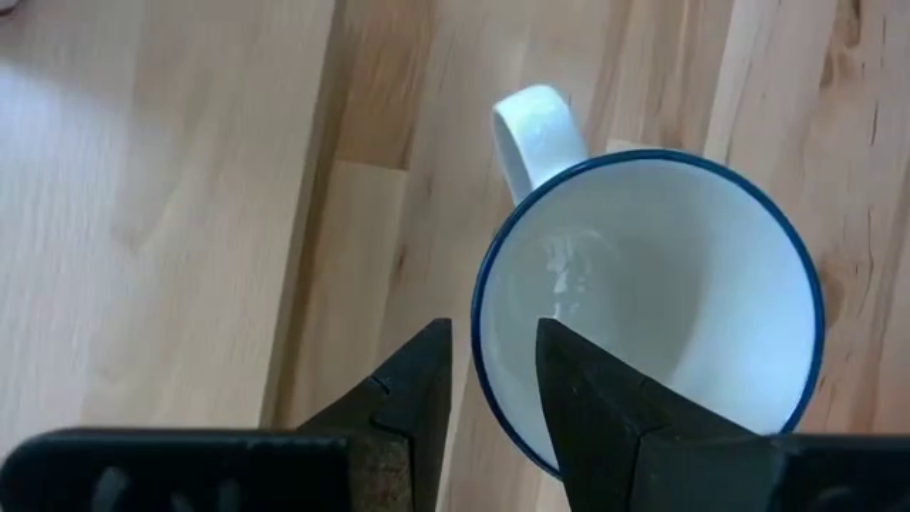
to reach the white handle at (535, 130) do the jaws go right? Answer yes or no.

yes

With 0.6 inches more along my pointing direction, would I still be short of the white handle at (535, 130)? Answer yes or no.

yes

